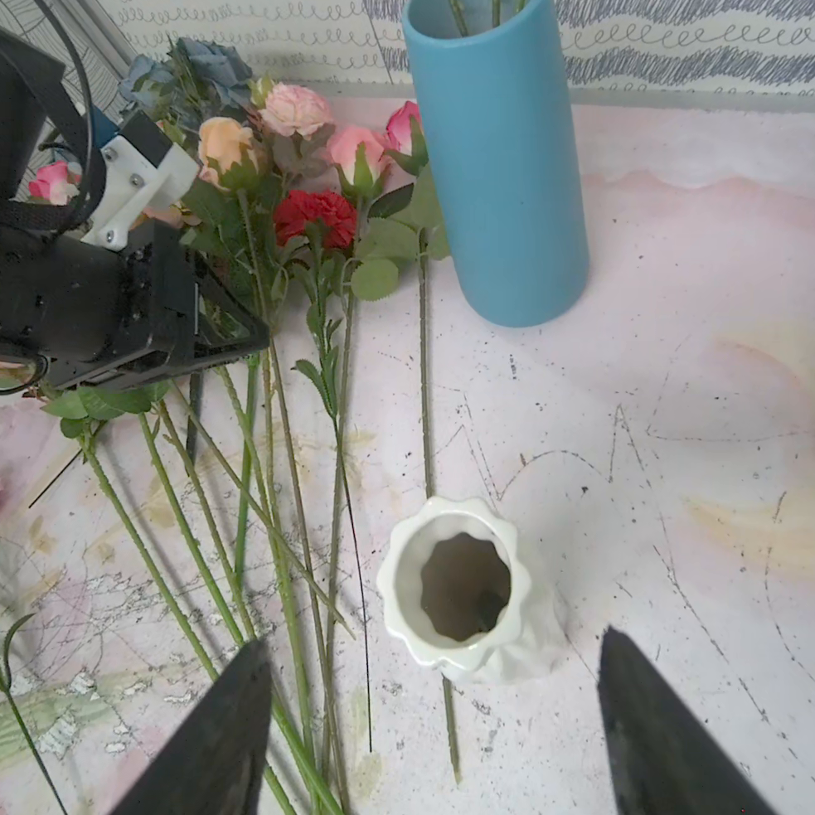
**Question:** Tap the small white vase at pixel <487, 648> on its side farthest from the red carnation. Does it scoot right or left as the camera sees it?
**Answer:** left

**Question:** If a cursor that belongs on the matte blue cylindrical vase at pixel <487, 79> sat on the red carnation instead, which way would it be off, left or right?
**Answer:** left

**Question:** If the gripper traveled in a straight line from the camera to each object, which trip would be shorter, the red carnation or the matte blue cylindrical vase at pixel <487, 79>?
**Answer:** the matte blue cylindrical vase

